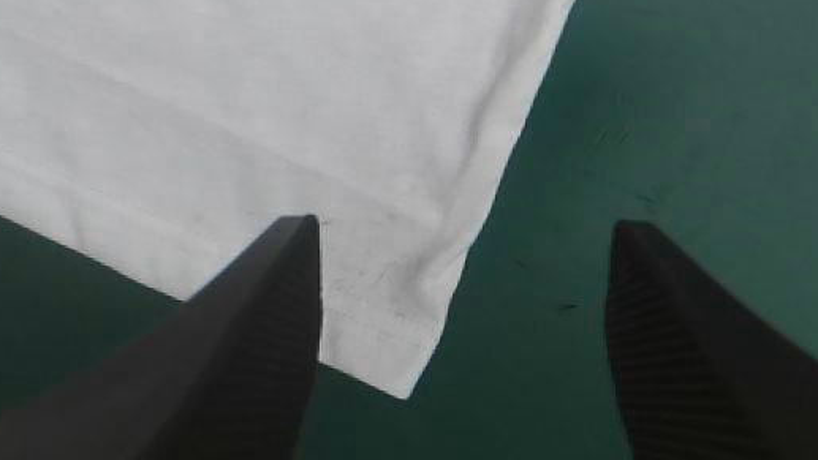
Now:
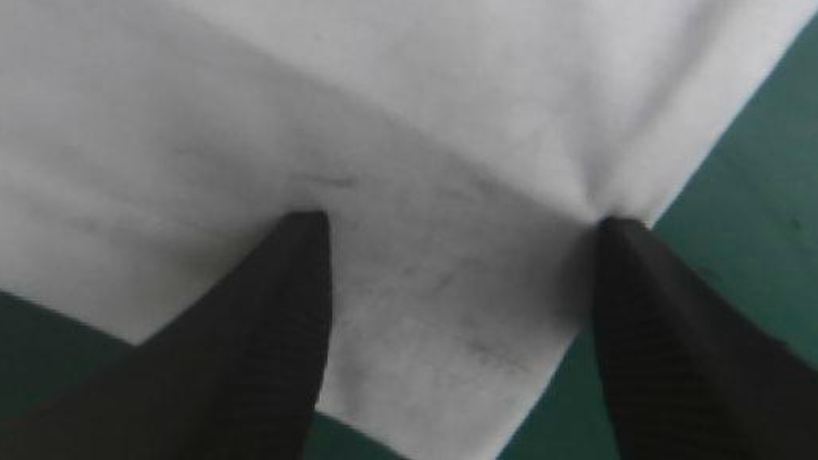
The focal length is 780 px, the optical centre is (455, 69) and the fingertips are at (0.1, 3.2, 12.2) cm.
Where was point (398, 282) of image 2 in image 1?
[356, 281]
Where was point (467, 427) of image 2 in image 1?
[396, 363]
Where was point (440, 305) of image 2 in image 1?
[378, 291]
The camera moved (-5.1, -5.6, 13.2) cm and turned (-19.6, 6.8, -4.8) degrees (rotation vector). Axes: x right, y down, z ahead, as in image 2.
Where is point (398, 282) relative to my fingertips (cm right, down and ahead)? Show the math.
Same point in image 1: (356, 281)
Lens distortion: small
With the camera's turn undone = (356, 281) rotated by (19.6, -6.8, 4.8) degrees = (258, -2)
Shift in y = -2 - 282 = -284 px
Pixels from centre = -2 - 69 = -71 px
Depth = (focal length * move down - pixels from centre * move ahead) / shift = (780 * (-5.6) - (-71) * 13.2) / (-284) = (-4368 - (-937.2)) / (-284) = -3430.8 / (-284) = 12.1 cm
Right of the camera = (x - centre x) * depth / focal length = (398 - 455) * 12.1 / 780 = -0.9 cm
Down from the camera = (y - centre y) * depth / focal length = (282 - 69) * 12.1 / 780 = 3.3 cm
From the fingertips = (right, down, depth) - fingertips = (-0.9, 3.3, 12.1) - (0.1, 3.2, 12.2) = (-1.0, 0.1, -0.1) cm
Between the fingers? yes
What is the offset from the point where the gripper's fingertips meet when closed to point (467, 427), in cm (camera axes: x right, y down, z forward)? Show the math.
Same point in image 1: (396, 363)
Lens distortion: small
With the camera's turn undone = (396, 363) rotated by (19.6, -6.8, 4.8) degrees = (295, 76)
Shift in y = 76 - 427 = -351 px
Pixels from centre = 76 - 69 = 7 px
Depth = (focal length * move down - pixels from centre * move ahead) / shift = (780 * (-5.6) - 7 * 13.2) / (-351) = (-4368 - 92.4) / (-351) = -4460.4 / (-351) = 12.7 cm
Right of the camera = (x - centre x) * depth / focal length = (467 - 455) * 12.7 / 780 = 0.2 cm
Down from the camera = (y - centre y) * depth / focal length = (427 - 69) * 12.7 / 780 = 5.8 cm
From the fingertips = (right, down, depth) - fingertips = (0.2, 5.8, 12.7) - (0.1, 3.2, 12.2) = (0.1, 2.6, 0.5) cm
Between the fingers? no
